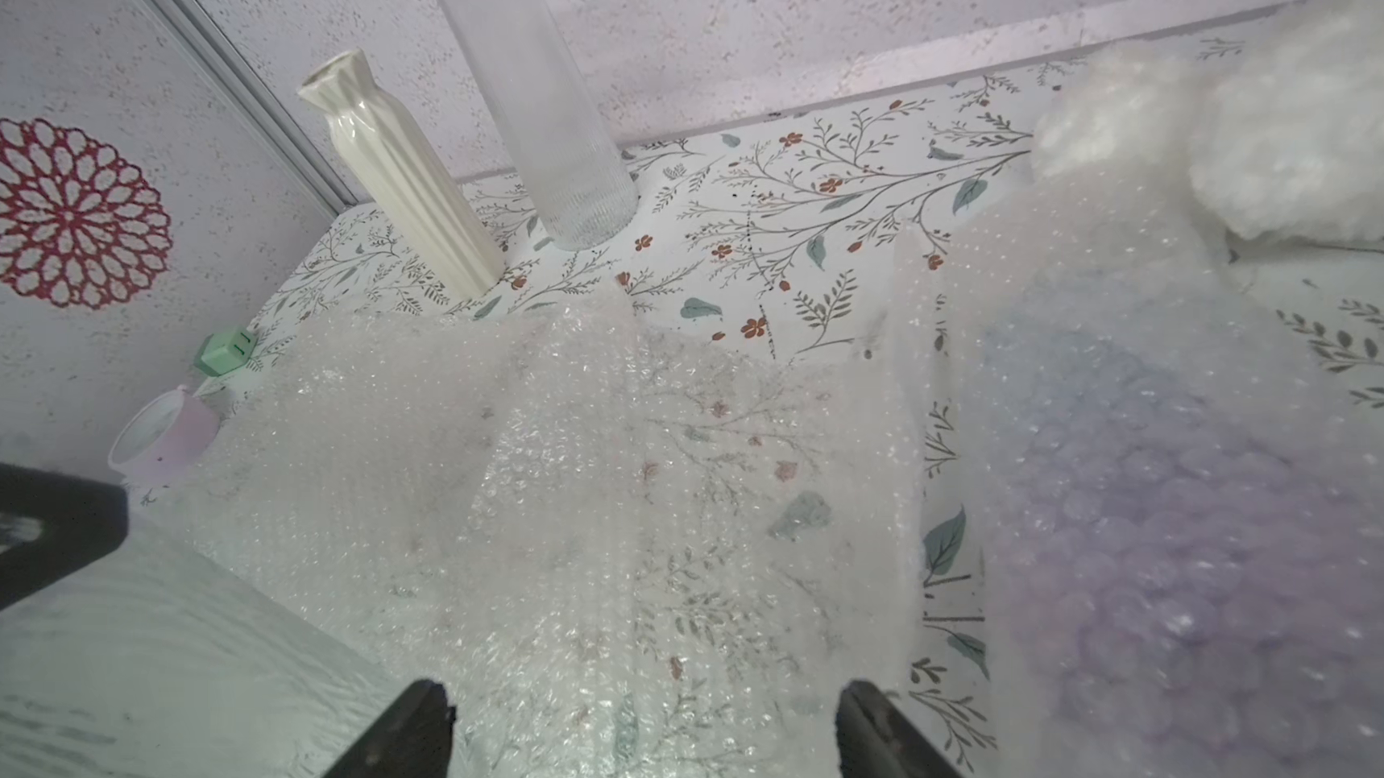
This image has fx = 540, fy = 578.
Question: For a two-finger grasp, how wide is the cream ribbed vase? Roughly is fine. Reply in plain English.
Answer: About 57 millimeters, judging by the image.

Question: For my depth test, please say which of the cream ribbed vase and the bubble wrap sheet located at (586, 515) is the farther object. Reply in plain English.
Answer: The cream ribbed vase, I'd say.

